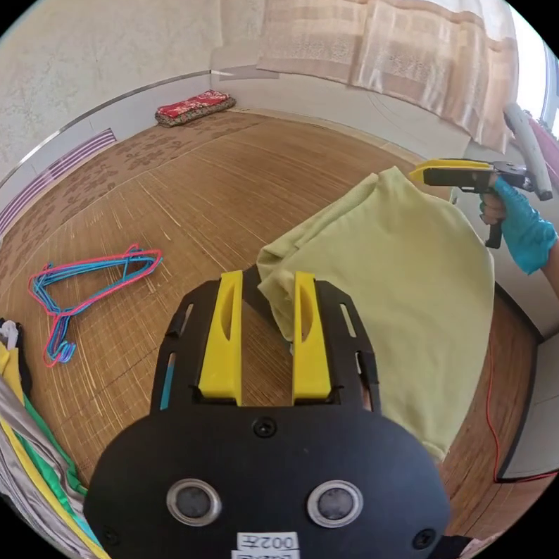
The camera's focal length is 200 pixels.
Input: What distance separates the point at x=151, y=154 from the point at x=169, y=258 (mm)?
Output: 787 millimetres.
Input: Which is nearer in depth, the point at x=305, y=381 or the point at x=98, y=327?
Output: The point at x=305, y=381.
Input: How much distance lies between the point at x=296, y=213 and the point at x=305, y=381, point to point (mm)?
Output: 425 millimetres.
